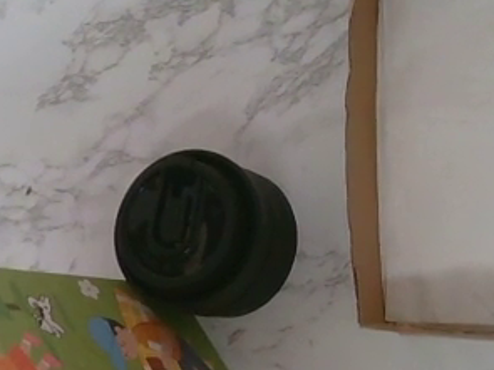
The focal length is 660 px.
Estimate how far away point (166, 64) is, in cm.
45.2
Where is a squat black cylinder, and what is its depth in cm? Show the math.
Location: (201, 235)
Edges: (123, 196), (287, 278)
Size in pixels = sqrt((287 - 123)**2 + (278 - 196)**2) = 183 px
Real size ~ 10.2 cm
Depth = focal length * real size / size in pixels = 660 * 10.2 / 183 = 36.8 cm
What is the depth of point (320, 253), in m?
0.366
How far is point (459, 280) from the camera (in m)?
0.301
